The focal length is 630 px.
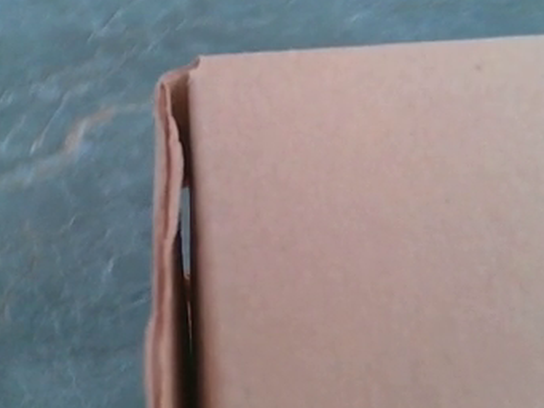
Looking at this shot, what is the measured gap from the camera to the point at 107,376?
23.3cm

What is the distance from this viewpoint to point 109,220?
0.264 metres

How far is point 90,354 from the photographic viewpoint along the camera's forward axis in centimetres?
23.4

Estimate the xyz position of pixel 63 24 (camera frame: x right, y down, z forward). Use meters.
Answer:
(-0.103, -0.089, 0.304)

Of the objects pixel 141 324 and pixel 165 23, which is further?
pixel 165 23

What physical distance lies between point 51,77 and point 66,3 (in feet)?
0.155

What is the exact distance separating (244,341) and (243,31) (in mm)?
301

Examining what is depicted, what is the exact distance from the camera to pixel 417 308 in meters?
0.064

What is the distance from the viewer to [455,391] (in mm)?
60

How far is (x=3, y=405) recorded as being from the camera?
21.5 cm

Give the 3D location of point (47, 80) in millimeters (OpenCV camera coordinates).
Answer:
(-105, -58, 286)

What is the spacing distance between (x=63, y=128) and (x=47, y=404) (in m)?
0.123

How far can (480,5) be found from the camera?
1.374 feet

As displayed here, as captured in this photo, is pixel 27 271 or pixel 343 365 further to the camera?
pixel 27 271

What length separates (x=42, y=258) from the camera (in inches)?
9.67

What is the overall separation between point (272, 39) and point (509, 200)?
0.288 metres

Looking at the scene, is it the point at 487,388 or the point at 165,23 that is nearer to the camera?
the point at 487,388

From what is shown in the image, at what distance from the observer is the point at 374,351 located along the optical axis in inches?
2.38

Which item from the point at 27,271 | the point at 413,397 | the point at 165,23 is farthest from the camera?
the point at 165,23

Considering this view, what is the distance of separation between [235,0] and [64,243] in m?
0.174

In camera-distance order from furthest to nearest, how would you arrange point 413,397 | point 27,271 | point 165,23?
1. point 165,23
2. point 27,271
3. point 413,397

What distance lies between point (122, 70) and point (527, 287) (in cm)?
26.6

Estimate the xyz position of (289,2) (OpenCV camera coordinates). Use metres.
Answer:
(0.009, -0.114, 0.363)
